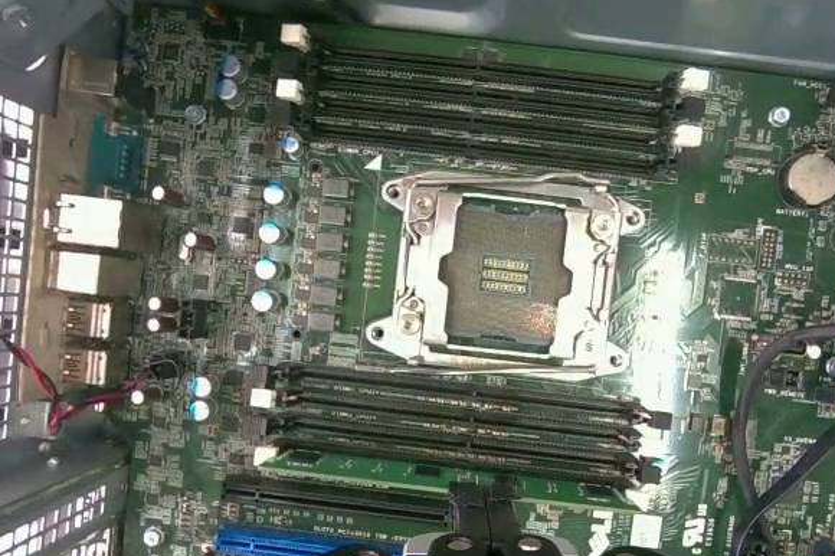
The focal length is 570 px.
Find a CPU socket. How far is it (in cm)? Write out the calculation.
Position in the image: (504, 290)
Edge pixels: (500, 371), (510, 179)
Size in pixels = √((510 − 500)² + (371 − 179)²) = 192 px
Actual size ≈ 7.5 cm
Distance from the camera = focal length × actual size ÷ size in pixels = 570 × 7.5 ÷ 192 = 22.3 cm
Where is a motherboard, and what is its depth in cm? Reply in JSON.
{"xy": [429, 265], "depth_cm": 21.6}
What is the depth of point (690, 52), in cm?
21.4
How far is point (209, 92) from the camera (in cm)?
22.4
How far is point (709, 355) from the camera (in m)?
0.223
